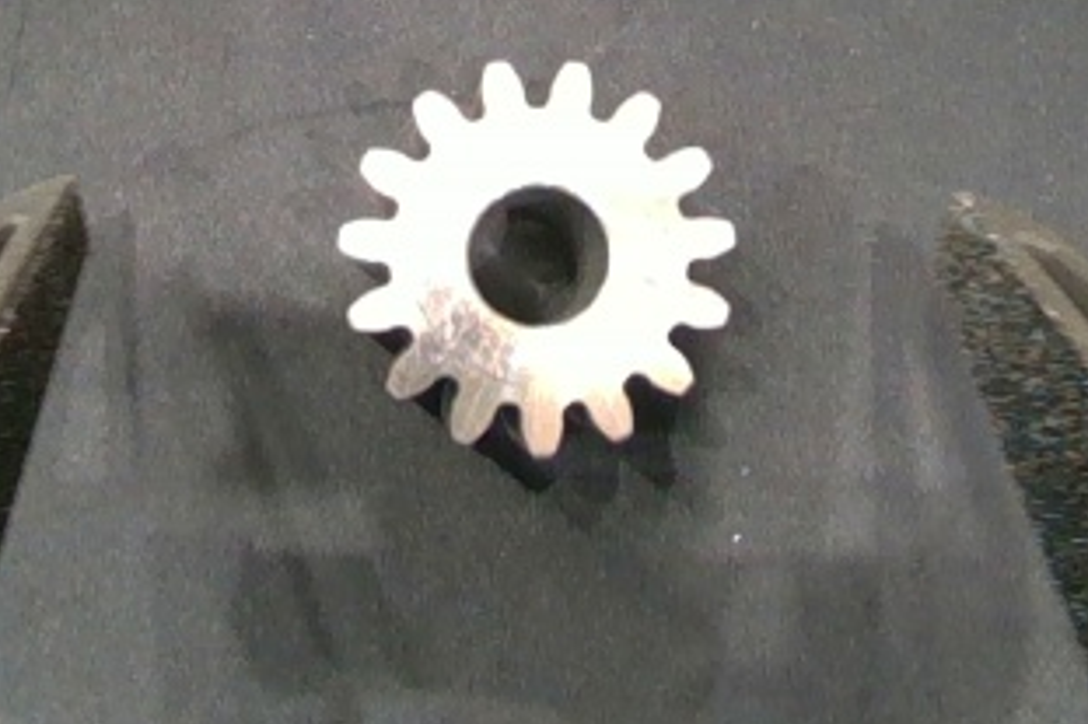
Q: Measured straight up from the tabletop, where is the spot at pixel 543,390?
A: It's 2.5 centimetres up.
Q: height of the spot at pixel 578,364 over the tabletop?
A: It's 2.5 centimetres up.
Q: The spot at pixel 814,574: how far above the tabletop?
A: It's 0.0 centimetres up.
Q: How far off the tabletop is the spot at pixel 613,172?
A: It's 2.4 centimetres up.
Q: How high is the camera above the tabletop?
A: It's 14.5 centimetres up.
